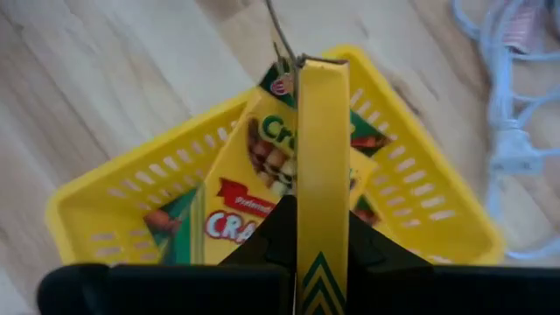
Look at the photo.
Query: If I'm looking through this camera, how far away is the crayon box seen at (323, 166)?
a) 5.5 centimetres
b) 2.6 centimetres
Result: a) 5.5 centimetres
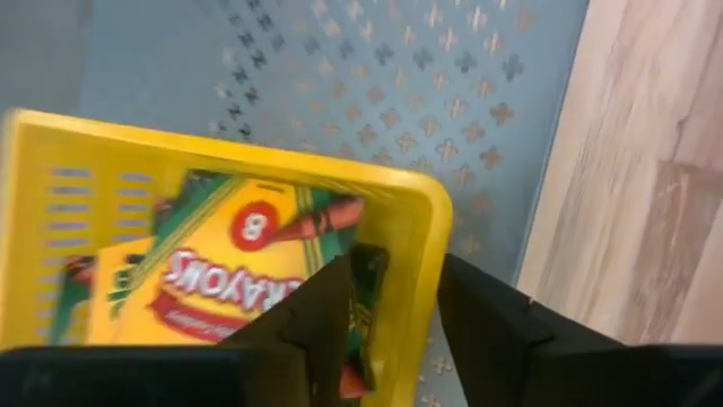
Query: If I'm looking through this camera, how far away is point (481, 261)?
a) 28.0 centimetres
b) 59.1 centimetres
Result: a) 28.0 centimetres
